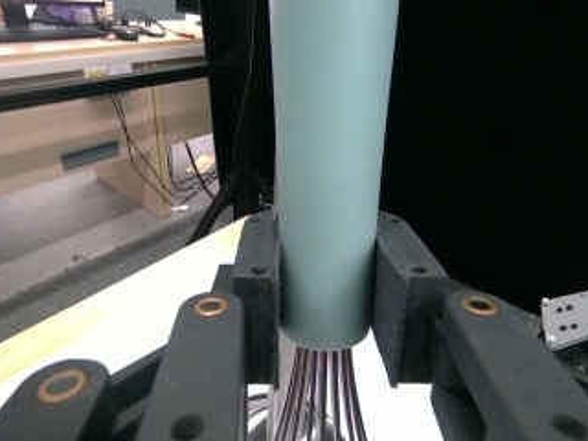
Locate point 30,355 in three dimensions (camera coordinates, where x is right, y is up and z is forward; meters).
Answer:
(-0.294, -0.150, 0.431)

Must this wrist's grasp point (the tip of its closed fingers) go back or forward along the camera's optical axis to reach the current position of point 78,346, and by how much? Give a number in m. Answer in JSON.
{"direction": "forward", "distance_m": 0.326}

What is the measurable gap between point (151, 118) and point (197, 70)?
40.8 cm

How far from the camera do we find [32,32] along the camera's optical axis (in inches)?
53.94

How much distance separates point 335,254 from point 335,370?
0.090ft

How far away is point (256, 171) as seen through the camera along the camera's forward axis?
1.50 metres

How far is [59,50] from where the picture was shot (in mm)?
1259

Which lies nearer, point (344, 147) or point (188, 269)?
point (344, 147)

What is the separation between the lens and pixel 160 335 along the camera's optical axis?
1.502 ft

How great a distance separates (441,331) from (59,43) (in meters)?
1.67

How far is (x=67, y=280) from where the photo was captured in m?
1.43

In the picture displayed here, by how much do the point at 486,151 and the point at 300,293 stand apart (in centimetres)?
63.3

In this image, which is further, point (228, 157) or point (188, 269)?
point (228, 157)

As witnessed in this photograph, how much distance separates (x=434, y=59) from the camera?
2.072 feet

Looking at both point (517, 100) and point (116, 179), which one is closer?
point (517, 100)

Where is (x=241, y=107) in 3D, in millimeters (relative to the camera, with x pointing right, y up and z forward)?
(-186, 398, 1402)

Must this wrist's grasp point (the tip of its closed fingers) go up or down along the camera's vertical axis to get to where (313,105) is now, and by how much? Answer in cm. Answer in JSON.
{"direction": "up", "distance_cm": 3.0}

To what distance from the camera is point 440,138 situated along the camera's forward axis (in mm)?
676

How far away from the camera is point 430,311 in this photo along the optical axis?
0.08 meters

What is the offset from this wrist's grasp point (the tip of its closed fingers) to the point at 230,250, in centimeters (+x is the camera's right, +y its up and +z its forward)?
(-10.4, -3.9, 49.7)

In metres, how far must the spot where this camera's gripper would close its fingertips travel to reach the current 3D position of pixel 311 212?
0.03

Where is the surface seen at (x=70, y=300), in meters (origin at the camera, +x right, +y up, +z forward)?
(-0.772, -0.276, 1.346)

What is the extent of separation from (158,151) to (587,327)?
64.74 inches

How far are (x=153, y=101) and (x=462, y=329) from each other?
168.7cm

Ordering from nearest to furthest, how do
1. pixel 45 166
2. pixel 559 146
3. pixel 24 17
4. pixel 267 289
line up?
pixel 267 289, pixel 559 146, pixel 45 166, pixel 24 17

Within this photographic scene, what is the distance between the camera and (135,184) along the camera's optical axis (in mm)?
1867

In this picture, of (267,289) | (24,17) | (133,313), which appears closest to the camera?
(267,289)
